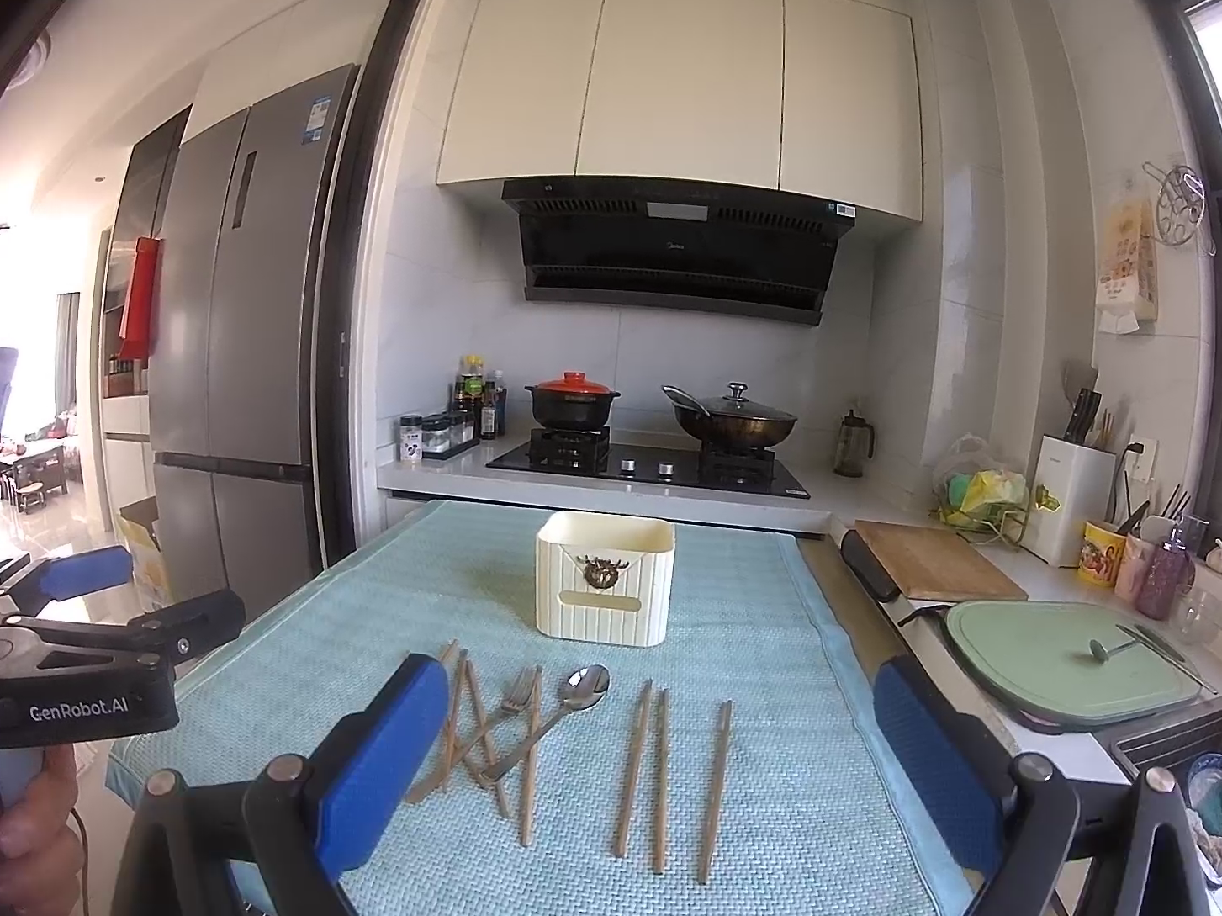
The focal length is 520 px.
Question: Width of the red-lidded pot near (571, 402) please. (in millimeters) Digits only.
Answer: 201

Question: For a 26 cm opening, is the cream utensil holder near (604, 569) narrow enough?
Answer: yes

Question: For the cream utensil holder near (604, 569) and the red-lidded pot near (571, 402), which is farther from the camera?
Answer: red-lidded pot

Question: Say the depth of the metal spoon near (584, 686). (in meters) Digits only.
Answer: 0.490

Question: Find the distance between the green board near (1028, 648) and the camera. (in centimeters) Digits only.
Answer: 47.3

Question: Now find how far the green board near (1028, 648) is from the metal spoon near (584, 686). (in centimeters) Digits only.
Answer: 50.6

